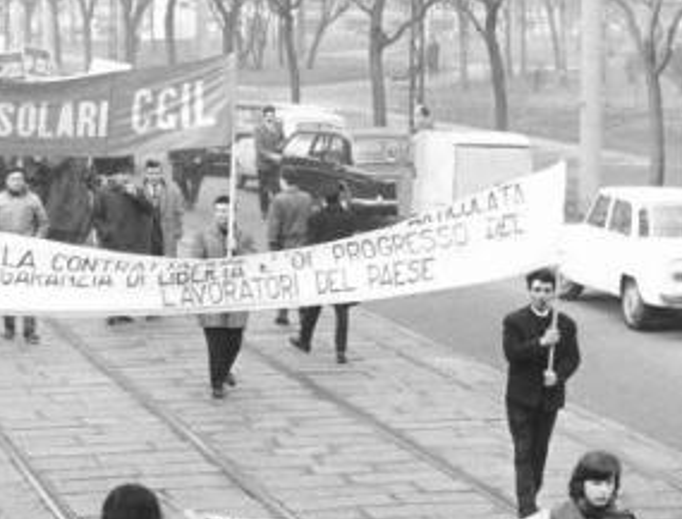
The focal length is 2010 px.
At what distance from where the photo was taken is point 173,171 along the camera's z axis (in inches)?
1259

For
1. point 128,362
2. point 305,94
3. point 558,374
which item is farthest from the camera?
point 305,94

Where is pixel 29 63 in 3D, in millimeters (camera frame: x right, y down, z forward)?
(-7878, -4979, 50770)

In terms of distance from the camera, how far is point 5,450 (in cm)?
1407

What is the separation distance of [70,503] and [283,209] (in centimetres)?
596

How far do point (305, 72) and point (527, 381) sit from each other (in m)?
60.0

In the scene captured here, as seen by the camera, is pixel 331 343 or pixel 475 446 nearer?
pixel 475 446

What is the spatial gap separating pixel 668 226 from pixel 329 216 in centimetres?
483

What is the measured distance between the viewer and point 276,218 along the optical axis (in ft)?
59.2

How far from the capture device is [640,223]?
21.0 metres

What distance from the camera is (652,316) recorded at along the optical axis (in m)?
20.3

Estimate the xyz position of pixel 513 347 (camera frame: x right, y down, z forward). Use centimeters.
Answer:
(103, 53, 1210)

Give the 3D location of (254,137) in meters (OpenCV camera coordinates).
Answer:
(-1.43, -2.02, 33.41)

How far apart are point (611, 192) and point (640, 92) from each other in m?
39.5

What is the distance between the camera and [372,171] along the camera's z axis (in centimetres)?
3015

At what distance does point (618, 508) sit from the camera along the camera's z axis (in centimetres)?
798

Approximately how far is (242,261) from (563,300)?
32.3ft

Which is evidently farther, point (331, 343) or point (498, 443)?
point (331, 343)

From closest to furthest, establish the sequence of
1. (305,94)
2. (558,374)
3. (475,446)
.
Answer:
(558,374) → (475,446) → (305,94)

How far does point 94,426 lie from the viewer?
14926mm

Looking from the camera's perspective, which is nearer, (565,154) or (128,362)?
(128,362)

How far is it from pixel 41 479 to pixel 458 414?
12.8 feet

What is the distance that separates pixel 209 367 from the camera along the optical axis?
668 inches
